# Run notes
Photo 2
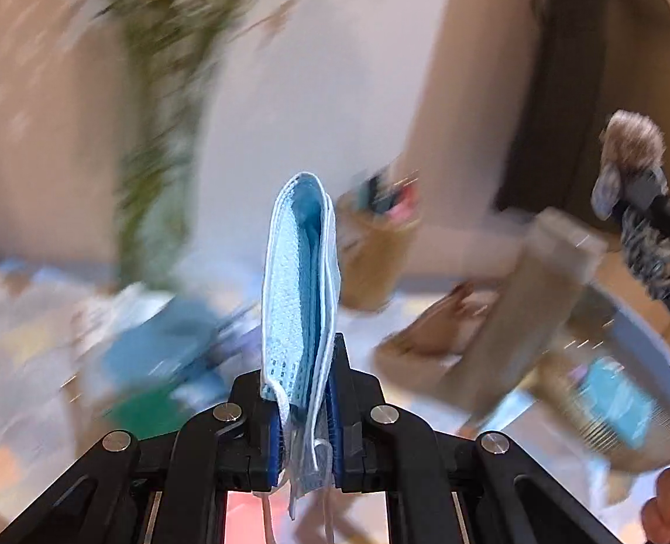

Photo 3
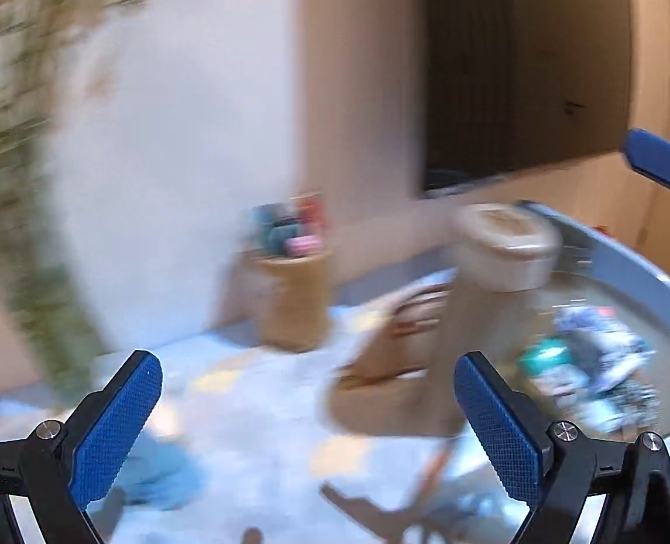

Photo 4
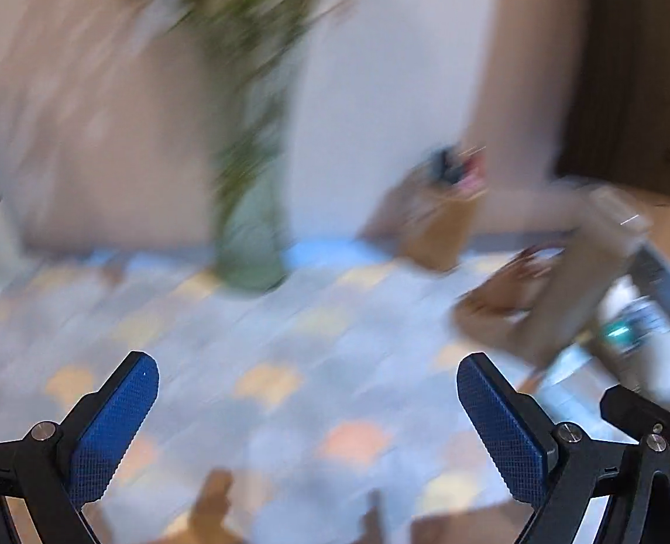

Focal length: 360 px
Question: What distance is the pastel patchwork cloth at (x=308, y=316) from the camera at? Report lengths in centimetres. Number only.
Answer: 37.1

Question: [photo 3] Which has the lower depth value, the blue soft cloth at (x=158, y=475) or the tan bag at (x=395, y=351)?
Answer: blue soft cloth

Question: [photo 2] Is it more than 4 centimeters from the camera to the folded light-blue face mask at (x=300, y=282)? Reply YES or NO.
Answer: YES

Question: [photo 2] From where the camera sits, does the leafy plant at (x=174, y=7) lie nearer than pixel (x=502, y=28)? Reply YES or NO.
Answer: YES

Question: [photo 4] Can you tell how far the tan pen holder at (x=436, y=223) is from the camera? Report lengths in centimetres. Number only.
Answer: 40.9

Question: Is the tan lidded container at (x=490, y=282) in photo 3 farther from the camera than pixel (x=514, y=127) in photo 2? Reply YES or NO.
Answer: NO

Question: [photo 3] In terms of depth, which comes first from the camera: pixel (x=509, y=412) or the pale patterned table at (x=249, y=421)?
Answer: pixel (x=509, y=412)

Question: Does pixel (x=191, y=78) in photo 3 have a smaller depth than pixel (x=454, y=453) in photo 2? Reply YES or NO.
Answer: NO

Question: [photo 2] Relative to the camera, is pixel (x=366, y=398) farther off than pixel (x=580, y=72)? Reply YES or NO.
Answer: NO

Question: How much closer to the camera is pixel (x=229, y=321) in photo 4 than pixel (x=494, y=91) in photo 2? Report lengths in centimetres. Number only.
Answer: 7.1

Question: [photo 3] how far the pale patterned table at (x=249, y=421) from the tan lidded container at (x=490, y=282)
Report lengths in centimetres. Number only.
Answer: 24.4

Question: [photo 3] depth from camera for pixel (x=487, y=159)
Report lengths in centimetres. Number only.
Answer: 39.1

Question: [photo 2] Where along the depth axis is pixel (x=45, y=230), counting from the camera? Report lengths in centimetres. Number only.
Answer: 32.0

